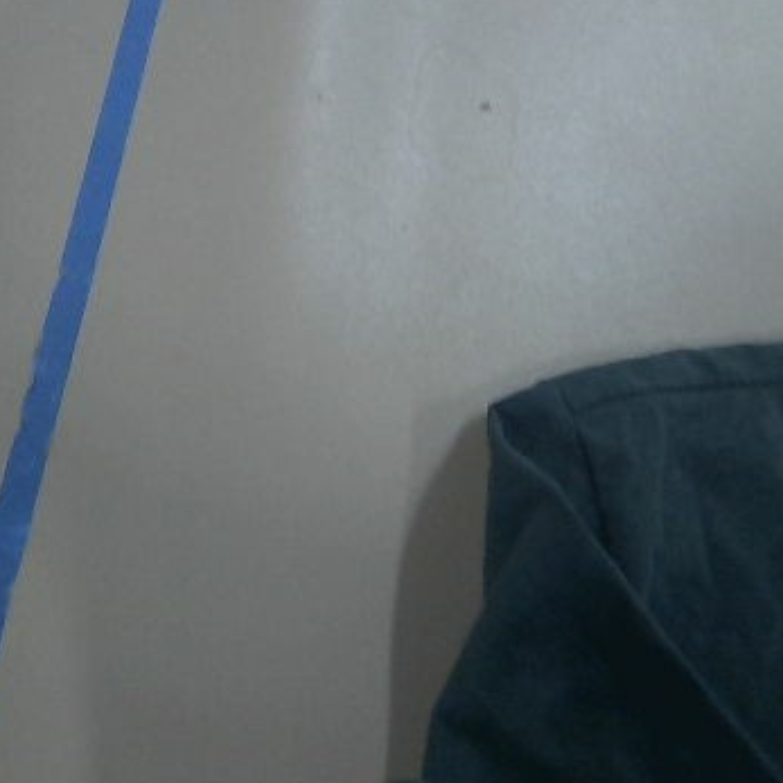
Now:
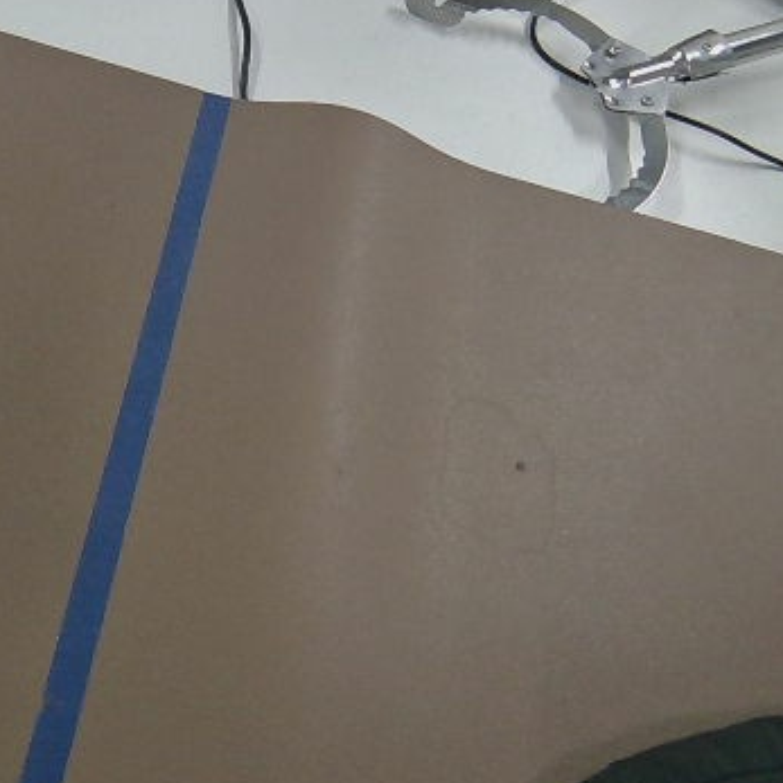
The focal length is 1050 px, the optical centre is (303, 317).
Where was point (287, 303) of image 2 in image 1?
out of view
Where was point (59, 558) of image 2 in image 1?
[66, 159]
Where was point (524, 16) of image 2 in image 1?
out of view
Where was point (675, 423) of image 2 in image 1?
[633, 77]
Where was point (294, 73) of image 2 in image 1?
out of view
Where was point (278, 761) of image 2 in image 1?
[259, 332]
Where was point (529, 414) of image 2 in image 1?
[497, 61]
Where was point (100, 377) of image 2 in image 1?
[99, 6]
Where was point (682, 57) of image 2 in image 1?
out of view
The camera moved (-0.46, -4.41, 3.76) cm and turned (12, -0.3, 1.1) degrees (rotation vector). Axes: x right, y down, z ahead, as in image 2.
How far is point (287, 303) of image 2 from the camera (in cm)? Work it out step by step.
Same point in image 1: out of view, so can't triangulate
Estimated depth ≈ 34.0 cm
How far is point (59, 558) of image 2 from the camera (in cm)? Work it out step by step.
Same point in image 1: (66, 159)
Lens distortion: small
Without the rotation = (66, 159) rotated by (-12, 0.3, -1.1) degrees = (73, 385)
Shift in y = 385 - 558 = -173 px
Pixels from centre = 385 - 317 = 68 px
Depth = (focal length × move down - pixels from centre × move ahead) / shift = (1050 × (-4.41) - 68 × 3.76) / (-173) = (-4630.5 - 255.68) / (-173) = -4886.18 / (-173) = 28.2 cm
